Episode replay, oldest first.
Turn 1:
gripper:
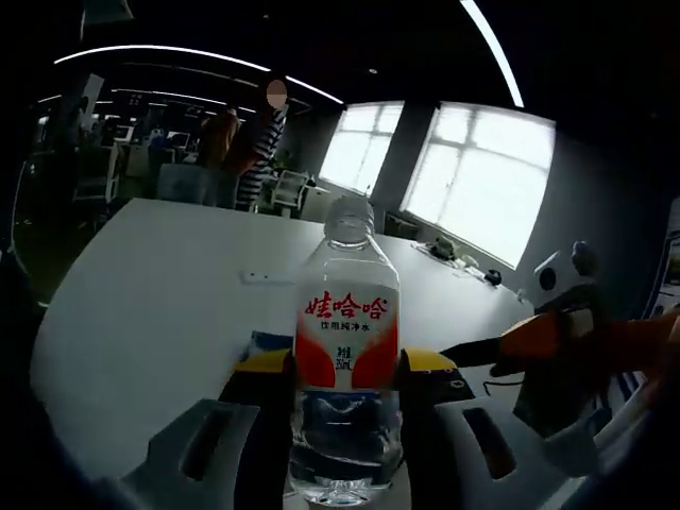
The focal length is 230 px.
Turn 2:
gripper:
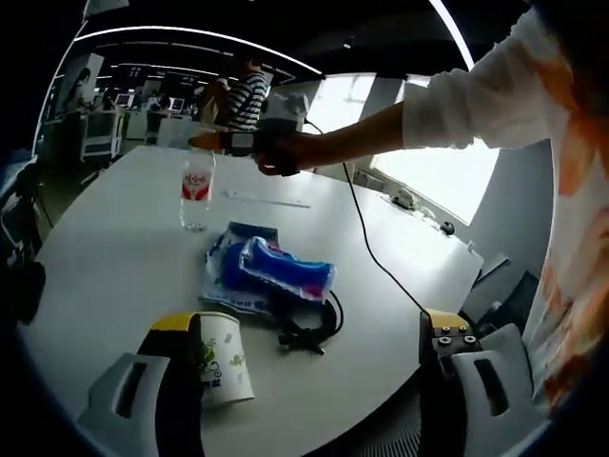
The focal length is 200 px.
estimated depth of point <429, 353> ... 0.061 m.
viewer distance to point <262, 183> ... 0.755 m.
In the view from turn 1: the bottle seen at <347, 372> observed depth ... 0.081 m.
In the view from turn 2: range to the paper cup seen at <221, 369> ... 0.114 m.
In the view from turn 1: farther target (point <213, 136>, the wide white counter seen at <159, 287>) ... Point <213, 136>.
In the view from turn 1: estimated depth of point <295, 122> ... 5.659 m.
